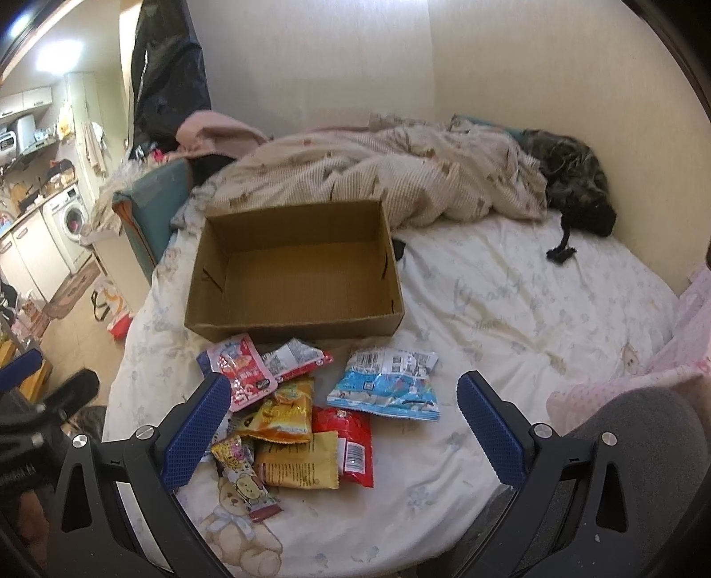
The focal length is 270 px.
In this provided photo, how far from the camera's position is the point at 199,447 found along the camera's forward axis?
3.01 inches

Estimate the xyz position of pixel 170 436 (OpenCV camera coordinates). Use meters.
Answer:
(-0.054, 0.044, 0.064)

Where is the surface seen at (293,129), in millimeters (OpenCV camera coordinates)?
(-327, -1068, 1511)

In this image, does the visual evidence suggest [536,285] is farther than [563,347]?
Yes

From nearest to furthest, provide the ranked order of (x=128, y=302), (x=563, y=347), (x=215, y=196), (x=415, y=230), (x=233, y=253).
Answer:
(x=563, y=347) → (x=233, y=253) → (x=415, y=230) → (x=215, y=196) → (x=128, y=302)

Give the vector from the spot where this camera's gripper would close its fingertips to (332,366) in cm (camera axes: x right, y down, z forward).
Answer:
(-1.7, 5.7, 23.0)

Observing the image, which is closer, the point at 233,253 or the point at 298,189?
the point at 233,253

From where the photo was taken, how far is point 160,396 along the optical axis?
314mm

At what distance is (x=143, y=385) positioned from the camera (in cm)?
32.7

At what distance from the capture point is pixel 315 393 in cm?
32.8

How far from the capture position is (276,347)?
0.348m

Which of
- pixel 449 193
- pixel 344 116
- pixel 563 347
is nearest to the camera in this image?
pixel 563 347

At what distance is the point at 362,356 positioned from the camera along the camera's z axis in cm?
32.6

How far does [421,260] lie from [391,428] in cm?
32.2

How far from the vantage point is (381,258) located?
433mm

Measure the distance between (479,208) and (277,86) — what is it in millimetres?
1492

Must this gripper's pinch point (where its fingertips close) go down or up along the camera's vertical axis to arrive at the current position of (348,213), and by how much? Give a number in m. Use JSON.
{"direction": "up", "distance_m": 0.163}

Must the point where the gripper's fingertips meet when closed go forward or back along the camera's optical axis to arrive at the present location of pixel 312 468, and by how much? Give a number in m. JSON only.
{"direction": "forward", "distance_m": 0.090}

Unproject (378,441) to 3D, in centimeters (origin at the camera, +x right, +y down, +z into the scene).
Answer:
(3.7, 16.0, 26.9)

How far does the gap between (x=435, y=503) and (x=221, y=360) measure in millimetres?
286

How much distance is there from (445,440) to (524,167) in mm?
772

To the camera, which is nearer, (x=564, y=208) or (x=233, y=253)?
(x=233, y=253)

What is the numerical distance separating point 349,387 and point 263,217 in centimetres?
27.9

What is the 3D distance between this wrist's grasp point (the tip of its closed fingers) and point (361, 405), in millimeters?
161

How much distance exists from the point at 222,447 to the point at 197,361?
0.469 ft

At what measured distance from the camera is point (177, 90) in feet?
2.489

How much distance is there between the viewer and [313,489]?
0.228 meters
